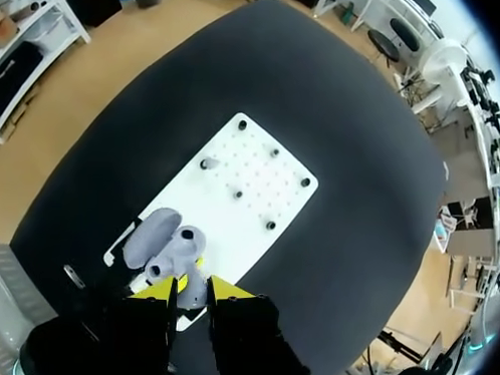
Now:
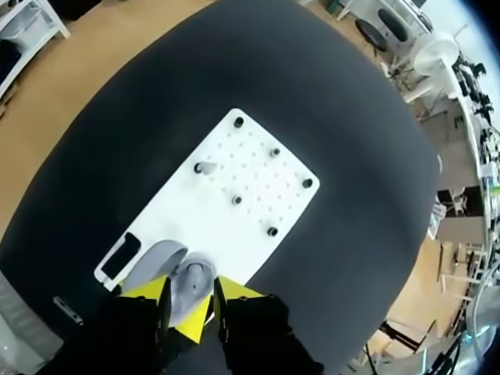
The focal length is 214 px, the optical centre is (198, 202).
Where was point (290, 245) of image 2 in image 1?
[288, 240]
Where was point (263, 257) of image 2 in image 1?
[261, 250]
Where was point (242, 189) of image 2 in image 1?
[243, 185]
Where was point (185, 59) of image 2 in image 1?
[197, 67]
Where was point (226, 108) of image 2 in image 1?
[231, 112]
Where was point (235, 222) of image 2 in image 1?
[236, 214]
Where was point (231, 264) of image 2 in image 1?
[230, 254]
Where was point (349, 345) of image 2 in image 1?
[346, 351]
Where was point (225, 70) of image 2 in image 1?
[233, 78]
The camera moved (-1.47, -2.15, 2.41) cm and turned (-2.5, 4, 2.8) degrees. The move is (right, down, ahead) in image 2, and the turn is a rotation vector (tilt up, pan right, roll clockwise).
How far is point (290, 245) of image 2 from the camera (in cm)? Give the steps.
Same point in image 1: (288, 240)
Lens distortion: too large to triangulate
Depth ~ 26.3 cm
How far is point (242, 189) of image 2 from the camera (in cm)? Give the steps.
Same point in image 1: (243, 185)
Lens distortion: small
Corrected for the turn = (243, 185) rotated by (2.5, -4, -2.8) degrees = (227, 174)
Disparity in x = 227 - 242 = -15 px
Pixels from centre = 227 - 198 = 29 px
Depth = (focal length * move right - pixels from centre * move ahead) / disparity = (214 * (-1.47) - 29 * 2.41) / (-15) = (-314.58 - 69.89) / (-15) = -384.47 / (-15) = 25.6 cm
